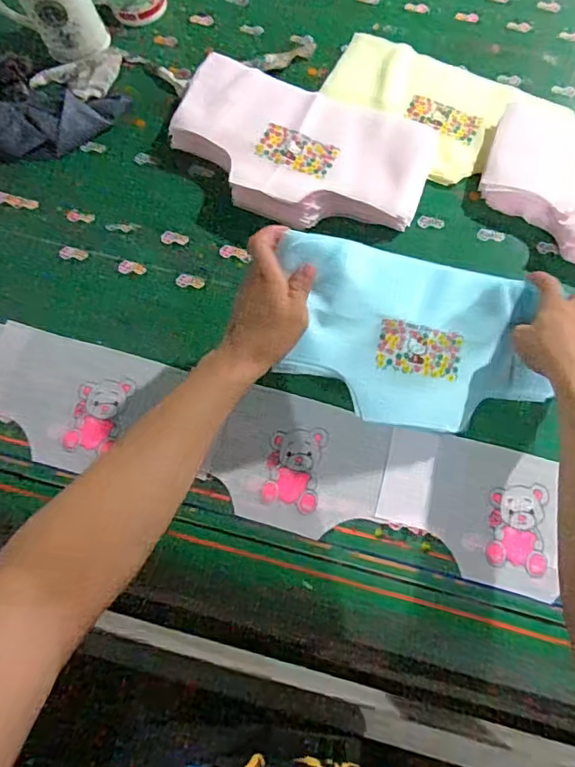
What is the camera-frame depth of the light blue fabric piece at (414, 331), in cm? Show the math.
Opposite edges: (302, 335), (553, 395)
Actual size across the line of sight ≈ 26.9 cm
Size in pixels = √((553 - 302)² + (395 - 335)²) = 258 px
Focal length ≈ 510 px
Depth = focal length · actual size / size in pixels = 510 · 26.9 / 258 = 53.2 cm
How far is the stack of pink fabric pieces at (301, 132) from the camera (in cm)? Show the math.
Opposite edges: (172, 115), (420, 202)
Actual size across the line of sight ≈ 33.9 cm
Size in pixels = √((420 - 172)² + (202 - 115)²) = 263 px
Depth = focal length · actual size / size in pixels = 510 · 33.9 / 263 = 65.7 cm
